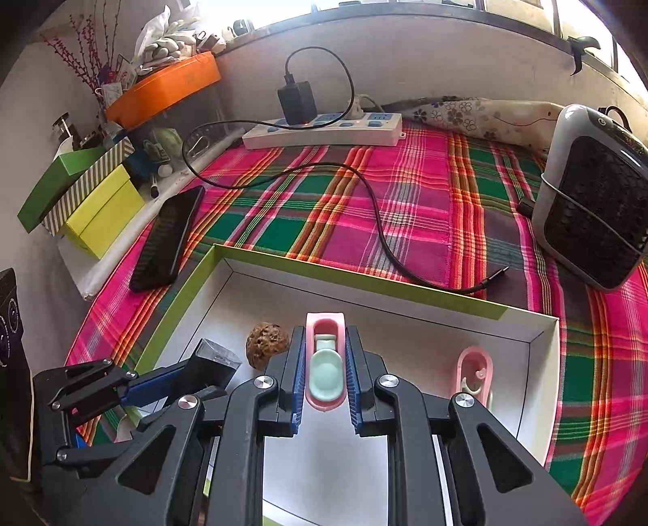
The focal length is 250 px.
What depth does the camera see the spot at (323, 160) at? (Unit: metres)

approximately 0.293 m

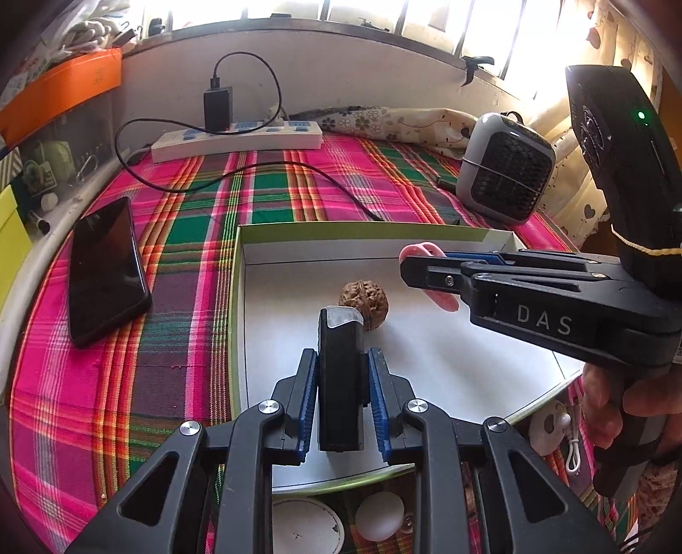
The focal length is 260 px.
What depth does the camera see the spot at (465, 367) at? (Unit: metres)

approximately 0.151 m

